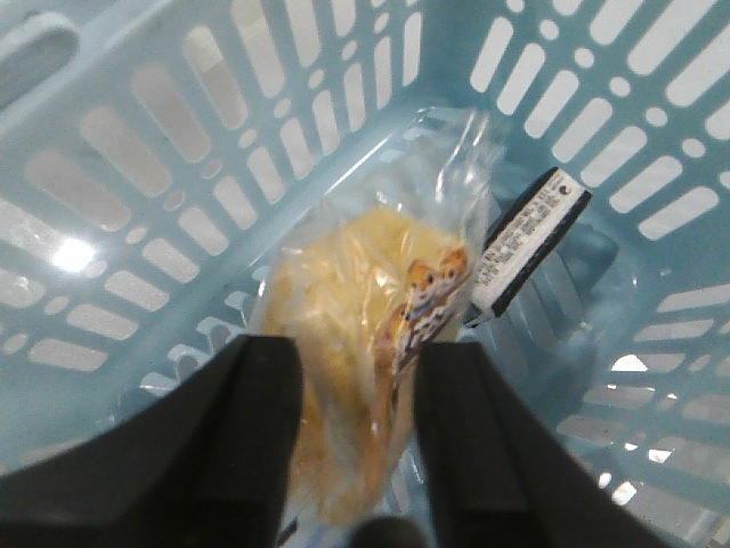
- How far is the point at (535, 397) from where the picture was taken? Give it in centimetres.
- Its depth is about 28.2 cm.
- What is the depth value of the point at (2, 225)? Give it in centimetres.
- Roughly 16.3 cm from the viewpoint.
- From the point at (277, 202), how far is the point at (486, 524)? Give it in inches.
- That's roughly 9.1 in.
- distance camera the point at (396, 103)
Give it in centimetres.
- 30.6 cm, roughly.
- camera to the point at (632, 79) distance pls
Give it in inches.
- 8.9 in or so.
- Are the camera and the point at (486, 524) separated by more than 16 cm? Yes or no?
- No.
